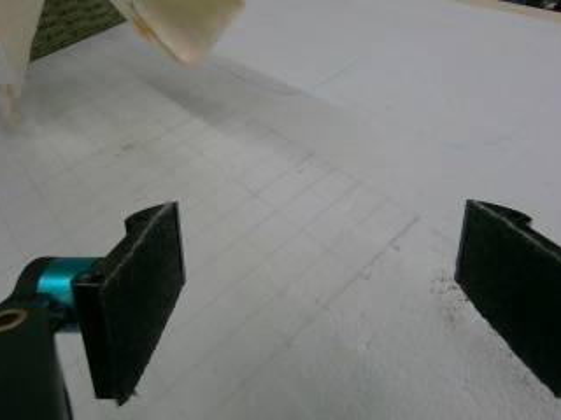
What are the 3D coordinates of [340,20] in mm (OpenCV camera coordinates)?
(59, -187, 373)

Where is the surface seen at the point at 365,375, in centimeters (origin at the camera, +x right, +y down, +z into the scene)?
(3.3, 6.4, 14.8)

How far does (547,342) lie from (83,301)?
84mm

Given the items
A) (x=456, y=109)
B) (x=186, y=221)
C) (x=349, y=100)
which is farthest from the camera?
(x=349, y=100)

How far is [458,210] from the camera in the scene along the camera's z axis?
0.197 meters

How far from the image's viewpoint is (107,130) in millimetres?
286

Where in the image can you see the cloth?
[179, 27]

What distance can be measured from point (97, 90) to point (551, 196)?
13.53 inches

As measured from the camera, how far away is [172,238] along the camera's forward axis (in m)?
0.096

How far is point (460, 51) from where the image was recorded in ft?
1.007

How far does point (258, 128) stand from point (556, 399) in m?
0.213

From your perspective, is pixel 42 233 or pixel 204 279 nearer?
pixel 204 279

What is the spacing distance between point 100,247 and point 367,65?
24.0cm

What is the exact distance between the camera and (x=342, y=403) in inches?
5.59

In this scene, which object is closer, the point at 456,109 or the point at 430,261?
the point at 430,261

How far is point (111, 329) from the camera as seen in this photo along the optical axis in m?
0.065

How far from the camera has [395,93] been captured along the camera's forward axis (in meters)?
0.277

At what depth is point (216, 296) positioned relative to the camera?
0.588ft
